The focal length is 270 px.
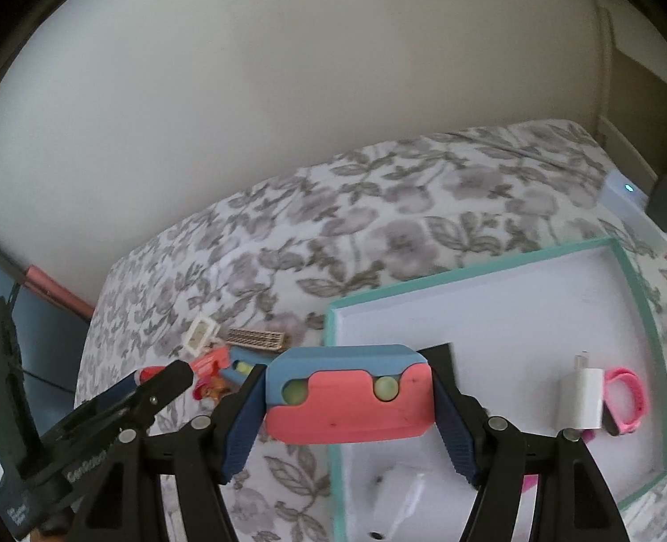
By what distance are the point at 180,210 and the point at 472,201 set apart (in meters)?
0.593

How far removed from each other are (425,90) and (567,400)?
1.398ft

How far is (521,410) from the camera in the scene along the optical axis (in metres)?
0.151

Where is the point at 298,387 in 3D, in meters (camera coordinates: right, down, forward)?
(-0.014, 0.044, 0.097)

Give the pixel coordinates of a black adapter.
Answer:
(441,354)

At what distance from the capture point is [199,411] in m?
0.274

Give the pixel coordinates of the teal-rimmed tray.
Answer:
(634, 285)

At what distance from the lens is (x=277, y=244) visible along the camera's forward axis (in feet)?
1.168

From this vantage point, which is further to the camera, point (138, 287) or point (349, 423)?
point (138, 287)

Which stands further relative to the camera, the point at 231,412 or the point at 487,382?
the point at 487,382

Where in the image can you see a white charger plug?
(585, 398)

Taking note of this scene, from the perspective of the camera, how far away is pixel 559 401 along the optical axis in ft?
0.445

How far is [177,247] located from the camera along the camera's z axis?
49.6 centimetres

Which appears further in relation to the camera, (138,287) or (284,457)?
(138,287)

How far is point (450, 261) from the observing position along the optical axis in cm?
24.6

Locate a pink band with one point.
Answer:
[625,398]

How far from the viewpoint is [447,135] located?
343 millimetres

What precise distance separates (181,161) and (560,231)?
621 mm

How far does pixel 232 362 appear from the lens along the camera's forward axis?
0.872 feet

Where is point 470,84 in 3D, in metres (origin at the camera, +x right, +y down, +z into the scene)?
(0.204, -0.296, 0.309)

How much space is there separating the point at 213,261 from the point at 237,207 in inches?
4.44
